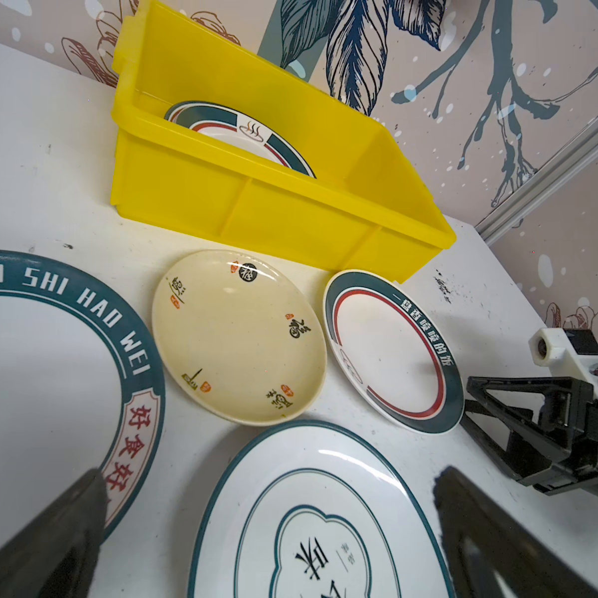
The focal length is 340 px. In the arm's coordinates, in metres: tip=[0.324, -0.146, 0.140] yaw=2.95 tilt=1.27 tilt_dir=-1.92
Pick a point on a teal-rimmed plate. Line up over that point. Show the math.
Teal-rimmed plate: pixel (217, 121)
Where the gripper would land: (155, 557)
Gap right in the picture ≈ -0.024 m (measured parallel to the ground, though from here the point appears right of the landing spot)
Gap up in the picture ≈ 0.414 m
Picture right, in the arm's axes = (cos(yaw), sin(yaw)) = (cos(2.95), sin(2.95)) = (-0.982, 0.190)
Picture up, in the arm's axes = (-sin(yaw), cos(yaw)) = (-0.190, -0.982)
Move = gap right × picture right + gap up × picture up = -0.024 × (-0.982, 0.190) + 0.414 × (-0.190, -0.982) = (-0.055, -0.411) m
New position = tip + move = (0.324, -0.146) + (-0.055, -0.411) = (0.269, -0.557) m
Distance to move = √((-0.055)² + (-0.411)²) = 0.415 m
Lined up before moving (within 0.02 m)? 0.415 ≥ 0.02, so no
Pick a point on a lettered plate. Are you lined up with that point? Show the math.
Lettered plate: pixel (313, 526)
Where the gripper would land: (155, 557)
Gap right in the picture ≈ 0.096 m
Gap up in the picture ≈ 0.019 m
Picture right, in the arm's axes = (cos(yaw), sin(yaw)) = (cos(2.95), sin(2.95)) = (-0.982, 0.190)
Picture up, in the arm's axes = (-sin(yaw), cos(yaw)) = (-0.190, -0.982)
Move = gap right × picture right + gap up × picture up = 0.096 × (-0.982, 0.190) + 0.019 × (-0.190, -0.982) = (-0.098, 0.000) m
New position = tip + move = (0.324, -0.146) + (-0.098, 0.000) = (0.226, -0.146) m
Distance to move = √((-0.098)² + 0.000²) = 0.098 m
Lined up (within 0.02 m)? 0.098 ≥ 0.02, so no
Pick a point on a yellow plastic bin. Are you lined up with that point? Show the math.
Yellow plastic bin: pixel (359, 217)
Where the gripper would land: (155, 557)
Gap right in the picture ≈ 0.123 m
Gap up in the picture ≈ 0.250 m
Picture right, in the arm's axes = (cos(yaw), sin(yaw)) = (cos(2.95), sin(2.95)) = (-0.982, 0.190)
Picture up, in the arm's axes = (-sin(yaw), cos(yaw)) = (-0.190, -0.982)
Move = gap right × picture right + gap up × picture up = 0.123 × (-0.982, 0.190) + 0.250 × (-0.190, -0.982) = (-0.168, -0.222) m
New position = tip + move = (0.324, -0.146) + (-0.168, -0.222) = (0.156, -0.368) m
Distance to move = √((-0.168)² + (-0.222)²) = 0.278 m
Lined up (within 0.02 m)? 0.278 ≥ 0.02, so no
